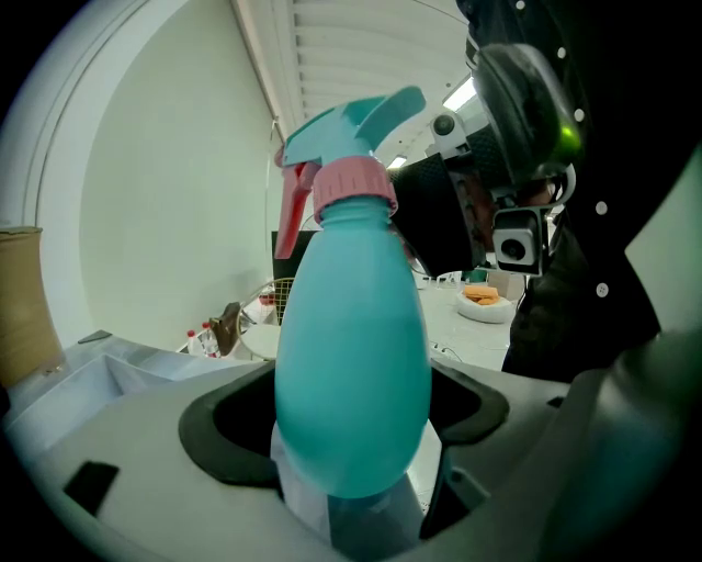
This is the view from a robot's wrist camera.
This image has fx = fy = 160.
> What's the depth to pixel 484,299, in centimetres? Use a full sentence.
Seen from the camera, pixel 484,299 lies at a depth of 219.5 cm.
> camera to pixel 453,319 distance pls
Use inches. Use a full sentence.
Pixel 453,319 lies at roughly 90.4 in from the camera.
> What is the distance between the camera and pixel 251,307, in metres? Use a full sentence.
The estimated depth of pixel 251,307 from the camera is 1.346 m.
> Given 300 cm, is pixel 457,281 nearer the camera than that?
No.
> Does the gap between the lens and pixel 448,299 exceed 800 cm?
No.
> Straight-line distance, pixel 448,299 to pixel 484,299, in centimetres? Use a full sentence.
A straight line from pixel 448,299 to pixel 484,299 would be 110.4 cm long.
